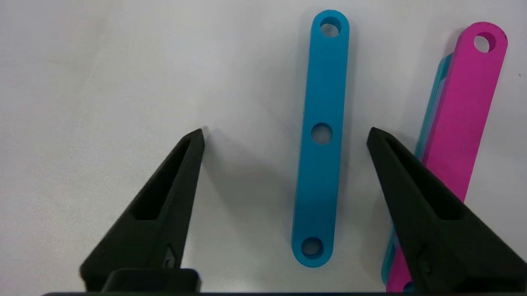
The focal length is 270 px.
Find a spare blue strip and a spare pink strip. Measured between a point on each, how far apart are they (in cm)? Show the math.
Spare blue strip: at (318, 139), depth ~ 12.4 cm
Spare pink strip: at (461, 123), depth ~ 11.5 cm
Offset in the image plane ~ 6.0 cm
Depth offset = 12.4 - 11.5 = 0.9 cm
Total distance = sqrt(offset in the image plane**2 + depth offset**2) = sqrt(6.0**2 + 0.9**2) = 6.1 cm
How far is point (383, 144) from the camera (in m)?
0.108
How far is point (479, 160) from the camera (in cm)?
12.6
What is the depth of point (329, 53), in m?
0.123
